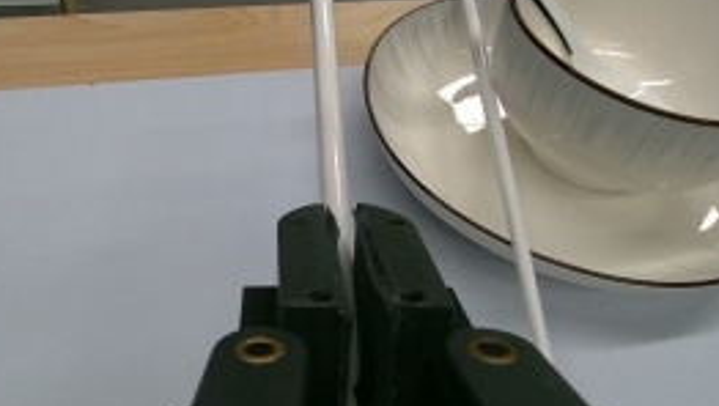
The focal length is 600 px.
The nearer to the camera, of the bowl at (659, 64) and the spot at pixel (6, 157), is the spot at pixel (6, 157).
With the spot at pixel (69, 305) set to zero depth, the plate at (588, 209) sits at 0.06 m.
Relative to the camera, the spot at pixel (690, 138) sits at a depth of 0.21 m.
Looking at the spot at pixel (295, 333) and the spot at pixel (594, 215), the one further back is the spot at pixel (594, 215).
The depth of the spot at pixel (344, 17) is 0.38 m.
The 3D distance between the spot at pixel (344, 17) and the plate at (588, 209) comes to 0.20 m.
